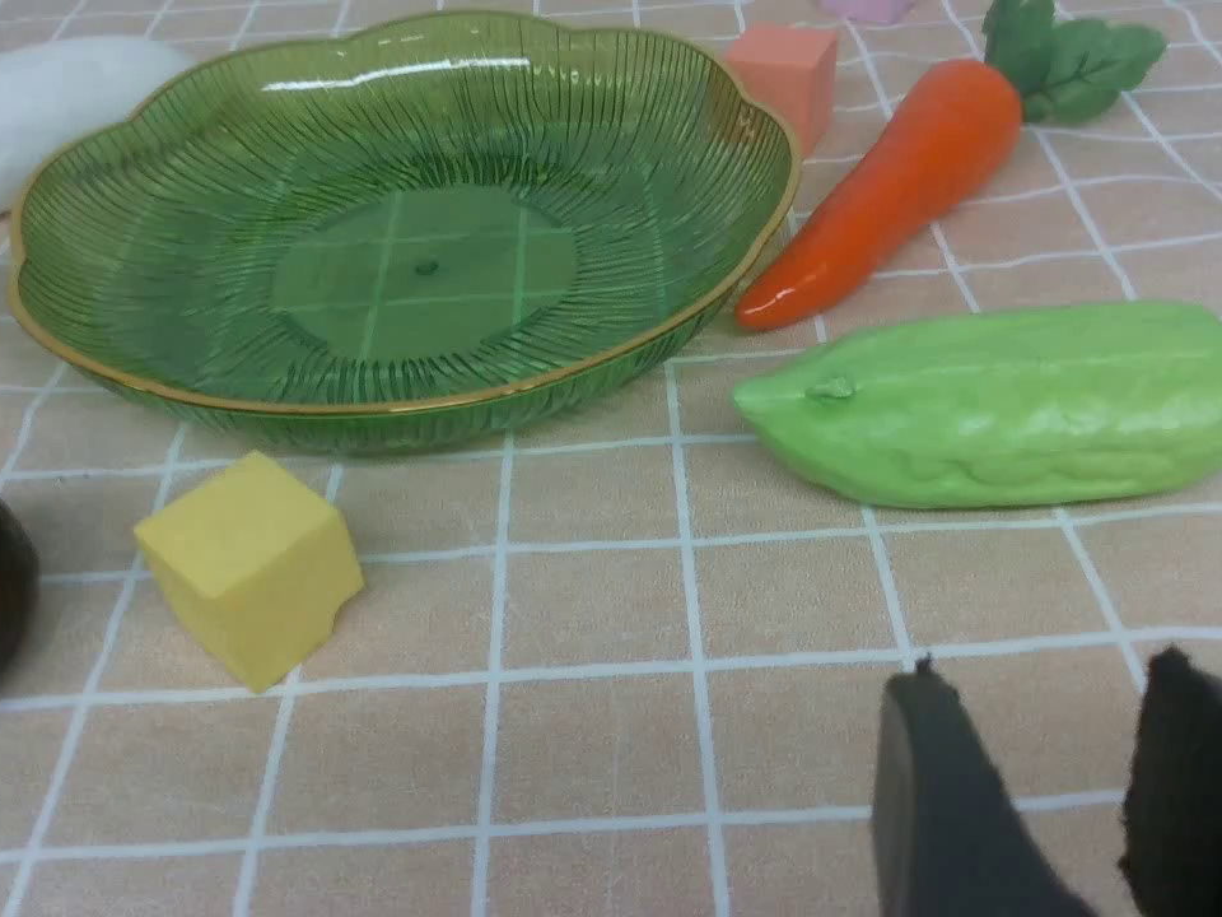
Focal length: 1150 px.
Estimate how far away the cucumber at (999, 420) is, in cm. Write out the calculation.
True span ≈ 4.9 cm
Endpoints: (989, 313), (1008, 506)
Apparent span = √((1008 − 989)² + (506 − 313)²) = 194 px
Distance = focal length × true span / apparent span = 1150 × 4.9 / 194 = 29.0 cm
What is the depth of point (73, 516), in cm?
32.3
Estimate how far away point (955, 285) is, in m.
0.376
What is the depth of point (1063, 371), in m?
0.276
